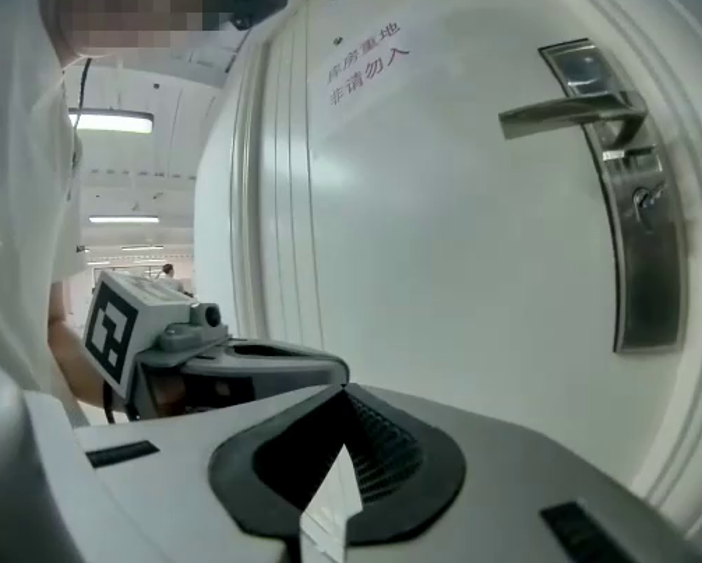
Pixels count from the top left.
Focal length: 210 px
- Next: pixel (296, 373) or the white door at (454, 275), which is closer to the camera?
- Pixel (296, 373)
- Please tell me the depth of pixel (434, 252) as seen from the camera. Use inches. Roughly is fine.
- 10 in
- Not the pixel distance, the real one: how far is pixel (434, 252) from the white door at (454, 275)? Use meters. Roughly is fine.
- 0.04 m
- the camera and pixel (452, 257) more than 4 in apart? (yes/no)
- Yes
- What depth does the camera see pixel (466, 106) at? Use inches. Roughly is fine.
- 8 in
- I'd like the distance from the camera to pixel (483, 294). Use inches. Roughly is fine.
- 8 in
